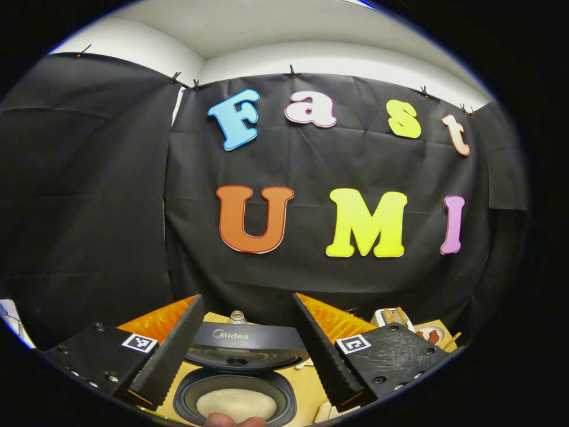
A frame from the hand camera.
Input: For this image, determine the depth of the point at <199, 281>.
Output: 29 inches
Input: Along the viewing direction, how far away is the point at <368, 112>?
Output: 27 inches
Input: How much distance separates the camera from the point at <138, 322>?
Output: 3 inches
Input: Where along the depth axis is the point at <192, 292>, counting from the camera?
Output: 29 inches
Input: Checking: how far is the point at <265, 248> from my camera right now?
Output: 28 inches
